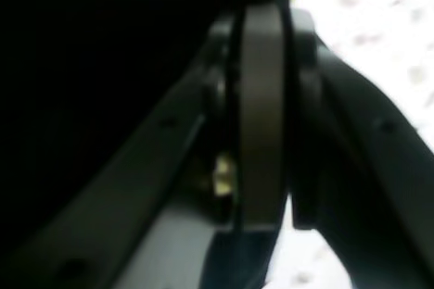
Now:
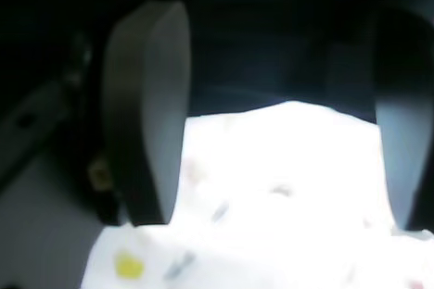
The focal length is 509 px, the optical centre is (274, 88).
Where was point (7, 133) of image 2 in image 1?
on the gripper
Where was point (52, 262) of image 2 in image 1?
on the gripper
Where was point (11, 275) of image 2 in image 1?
on the gripper
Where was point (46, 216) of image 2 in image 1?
on the gripper
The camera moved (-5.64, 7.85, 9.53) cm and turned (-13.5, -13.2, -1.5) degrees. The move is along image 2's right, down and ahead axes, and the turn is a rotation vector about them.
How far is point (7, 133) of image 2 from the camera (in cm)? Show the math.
In image 1: it moves with the camera, so can't triangulate
Estimated depth ≈ 8.0 cm
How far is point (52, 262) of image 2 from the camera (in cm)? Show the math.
In image 1: it moves with the camera, so can't triangulate
Estimated depth ≈ 8.1 cm
